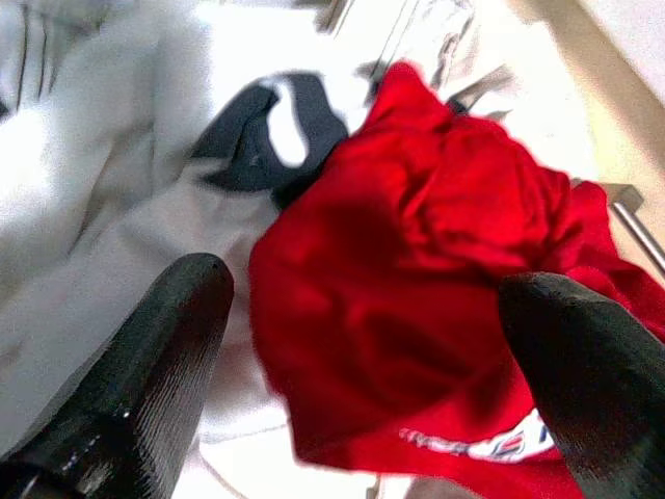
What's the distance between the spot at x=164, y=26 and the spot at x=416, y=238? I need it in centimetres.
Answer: 12.9 centimetres
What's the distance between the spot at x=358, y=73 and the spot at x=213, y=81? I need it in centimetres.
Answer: 8.3 centimetres
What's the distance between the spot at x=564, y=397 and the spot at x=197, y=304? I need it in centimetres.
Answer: 6.9 centimetres
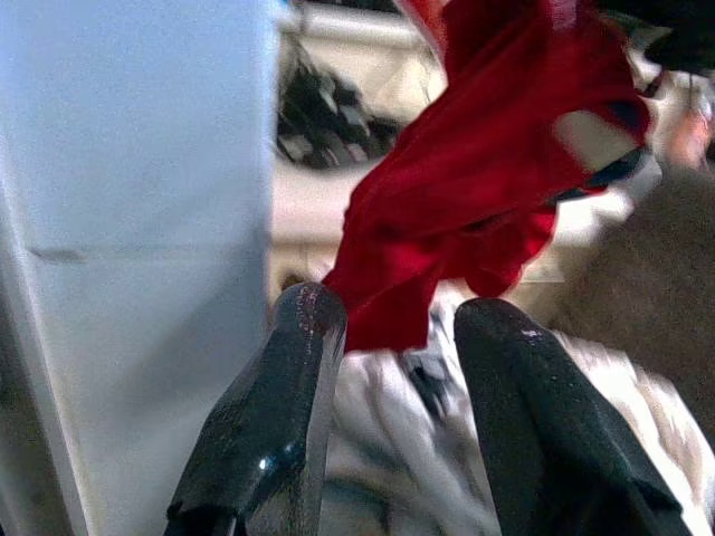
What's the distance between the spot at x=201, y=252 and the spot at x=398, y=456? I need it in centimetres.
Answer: 20.9 centimetres
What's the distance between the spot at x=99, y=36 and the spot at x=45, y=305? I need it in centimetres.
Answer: 16.4 centimetres
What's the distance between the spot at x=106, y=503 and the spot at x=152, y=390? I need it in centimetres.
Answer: 12.8 centimetres
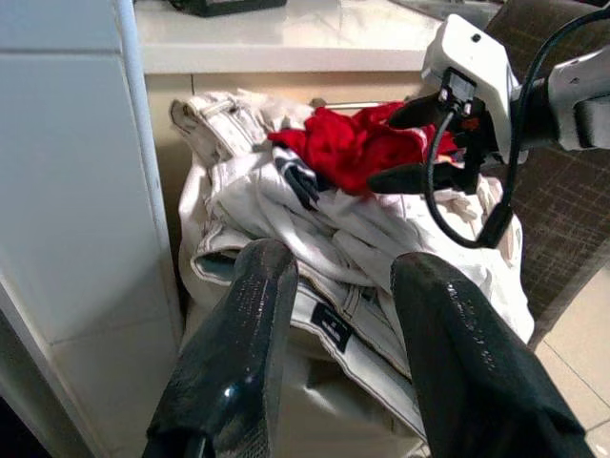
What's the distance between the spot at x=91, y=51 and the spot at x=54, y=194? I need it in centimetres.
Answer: 11.5 centimetres
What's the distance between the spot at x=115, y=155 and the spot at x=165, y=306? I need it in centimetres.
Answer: 19.8 centimetres
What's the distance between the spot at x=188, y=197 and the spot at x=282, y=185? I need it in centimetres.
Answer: 10.4 centimetres
